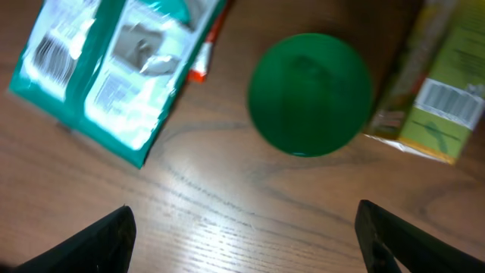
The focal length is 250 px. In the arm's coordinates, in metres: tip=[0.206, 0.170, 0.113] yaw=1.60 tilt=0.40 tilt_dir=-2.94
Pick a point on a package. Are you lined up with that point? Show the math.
Package: pixel (445, 112)
Where the gripper would land: (251, 169)
Gap right in the picture ≈ 0.122 m
Gap up in the picture ≈ 0.046 m
Picture right, in the arm's axes = (cos(yaw), sin(yaw)) = (cos(1.60), sin(1.60)) = (-0.029, 1.000)
Picture up, in the arm's axes = (-sin(yaw), cos(yaw)) = (-1.000, -0.029)
Move = gap right × picture right + gap up × picture up = 0.122 × (-0.029, 1.000) + 0.046 × (-1.000, -0.029) = (-0.050, 0.121) m
Target = tip + move = (0.206, 0.170) + (-0.050, 0.121) = (0.156, 0.291) m
Distance to move = √((-0.050)² + 0.121²) = 0.131 m
Lined up (within 0.02 m)? 0.131 ≥ 0.02, so no
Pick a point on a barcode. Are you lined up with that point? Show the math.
Barcode: pixel (54, 63)
Where the gripper would land: (251, 169)
Gap right in the picture ≈ -0.161 m
Gap up in the picture ≈ 0.090 m
Picture right, in the arm's axes = (cos(yaw), sin(yaw)) = (cos(1.60), sin(1.60)) = (-0.029, 1.000)
Picture up, in the arm's axes = (-sin(yaw), cos(yaw)) = (-1.000, -0.029)
Move = gap right × picture right + gap up × picture up = -0.161 × (-0.029, 1.000) + 0.090 × (-1.000, -0.029) = (-0.085, -0.164) m
Target = tip + move = (0.206, 0.170) + (-0.085, -0.164) = (0.121, 0.006) m
Distance to move = √((-0.085)² + (-0.164)²) = 0.185 m
Lined up (within 0.02 m)? 0.185 ≥ 0.02, so no
